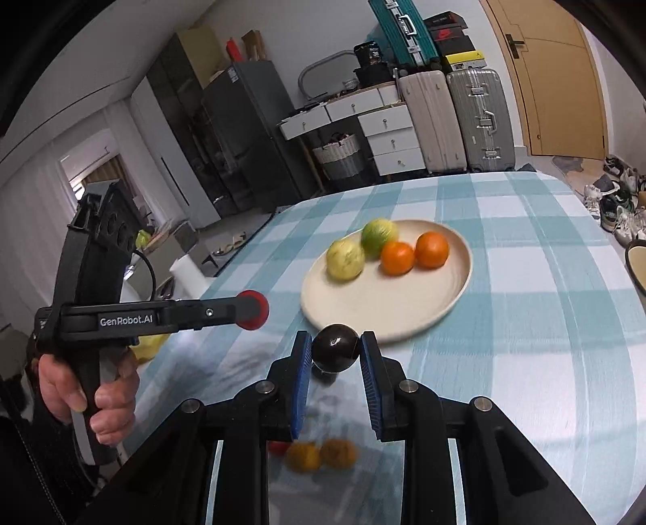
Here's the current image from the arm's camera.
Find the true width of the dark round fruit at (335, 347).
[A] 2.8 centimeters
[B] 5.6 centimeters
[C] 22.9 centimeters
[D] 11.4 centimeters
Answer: A
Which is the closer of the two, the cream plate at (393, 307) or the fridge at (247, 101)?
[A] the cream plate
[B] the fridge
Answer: A
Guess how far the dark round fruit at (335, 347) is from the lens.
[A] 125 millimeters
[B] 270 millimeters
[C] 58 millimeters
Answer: A
